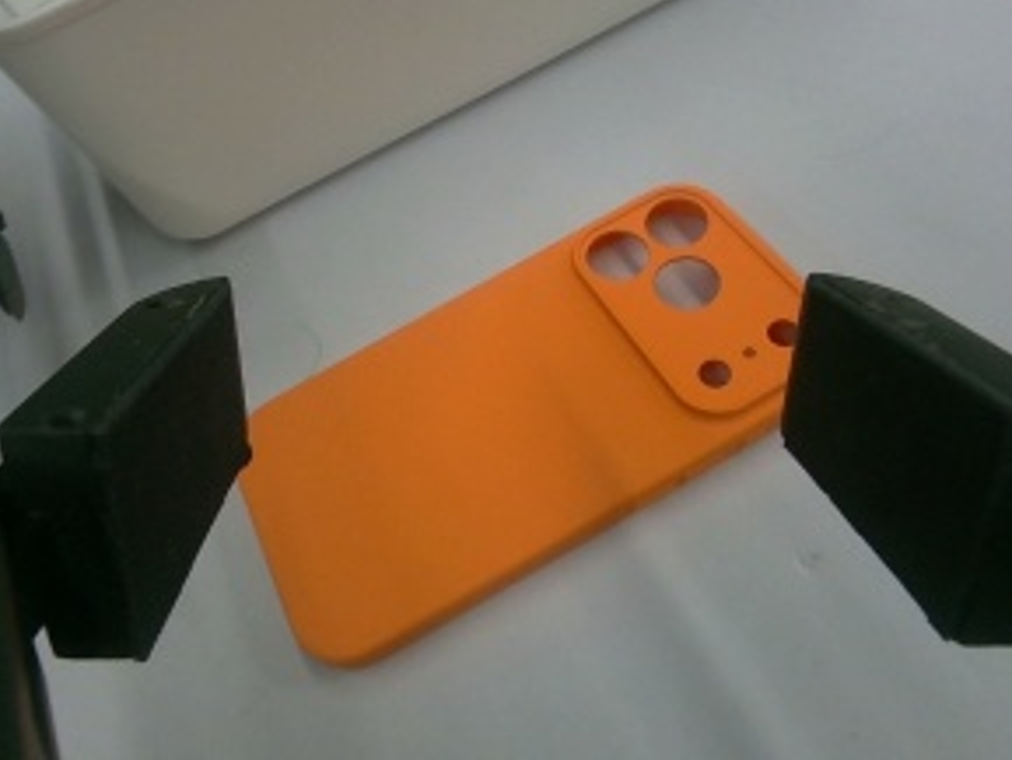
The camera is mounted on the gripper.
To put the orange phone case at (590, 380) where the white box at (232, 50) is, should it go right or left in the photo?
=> left
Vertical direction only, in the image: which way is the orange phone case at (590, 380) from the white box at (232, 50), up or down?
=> down
